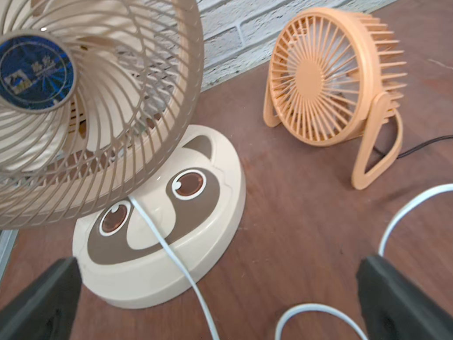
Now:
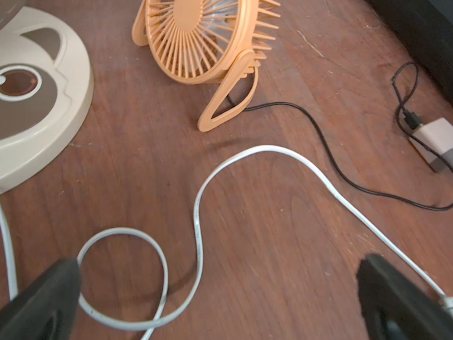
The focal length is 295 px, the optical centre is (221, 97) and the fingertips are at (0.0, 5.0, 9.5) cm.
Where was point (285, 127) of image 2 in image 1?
out of view
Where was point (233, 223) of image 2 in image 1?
[434, 288]
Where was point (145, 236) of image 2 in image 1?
[334, 311]
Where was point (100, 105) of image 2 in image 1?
[254, 188]
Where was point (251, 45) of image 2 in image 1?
[382, 88]
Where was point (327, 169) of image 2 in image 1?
out of view
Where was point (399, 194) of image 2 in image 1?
out of view
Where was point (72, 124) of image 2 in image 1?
[236, 209]
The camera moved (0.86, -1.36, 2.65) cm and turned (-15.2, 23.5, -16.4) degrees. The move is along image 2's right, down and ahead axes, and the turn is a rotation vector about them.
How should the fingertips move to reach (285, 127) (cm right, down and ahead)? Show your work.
Match in image 1: out of view, so can't triangulate
Depth ≈ 31.5 cm
Right of the camera ≈ 6.8 cm
Down from the camera ≈ 3.0 cm
Offset = (right, down, depth) - fingertips = (6.8, 3.0, 31.5) - (0.0, 5.0, 9.5) = (6.8, -2.0, 22.0) cm
If I closed now, would that point be between the fingertips? no
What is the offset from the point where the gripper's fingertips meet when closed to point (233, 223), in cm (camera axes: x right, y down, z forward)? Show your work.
Match in image 1: (434, 288)
Lens distortion: small
Corrected for the turn = (434, 288) rotated by (15.2, -23.5, 16.4) degrees = (237, 197)
Parallax in y = 197 - 223 = -26 px
Pixels from centre = 197 - 97 = 100 px
Depth = (focal length * move down - pixels from centre * move ahead) / parallax = (295 * (-1.36) - 100 * 2.65) / (-26) = (-401.2 - 265) / (-26) = -666.2 / (-26) = 25.6 cm
Right of the camera ≈ 1.0 cm
Down from the camera ≈ 10.3 cm
Offset = (right, down, depth) - fingertips = (1.0, 10.3, 25.6) - (0.0, 5.0, 9.5) = (1.0, 5.3, 16.1) cm
If I closed now, would that point be between the fingertips? no
